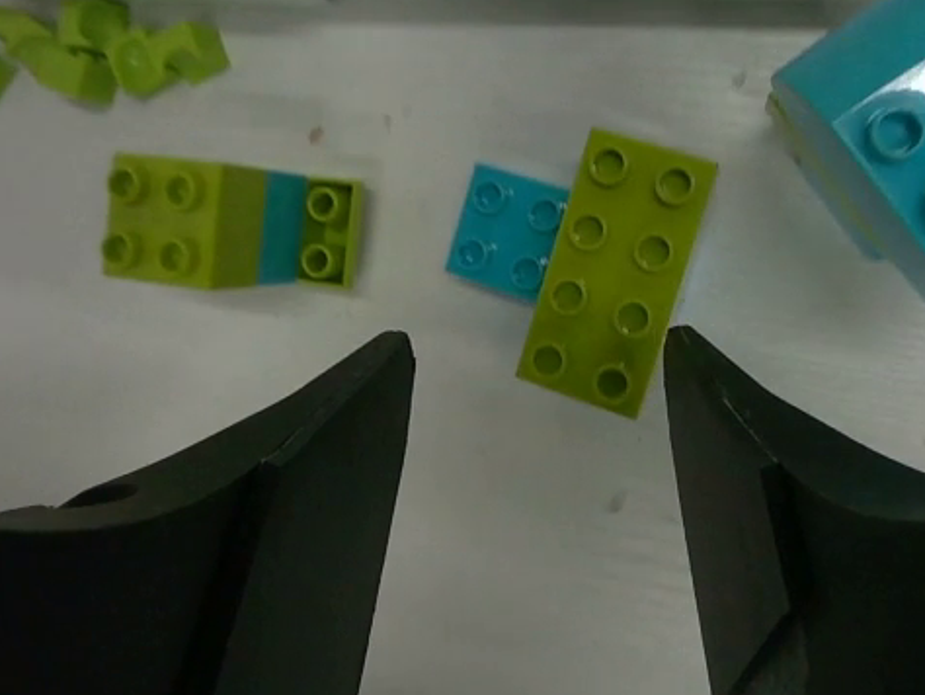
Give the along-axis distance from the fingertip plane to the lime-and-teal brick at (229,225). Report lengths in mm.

44 millimeters

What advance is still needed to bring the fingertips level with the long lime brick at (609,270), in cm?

3.1 centimeters

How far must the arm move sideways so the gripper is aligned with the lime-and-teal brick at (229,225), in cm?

left: 7.7 centimeters

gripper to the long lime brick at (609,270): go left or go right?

right

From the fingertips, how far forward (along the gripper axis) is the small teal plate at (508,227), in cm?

5.6 centimeters

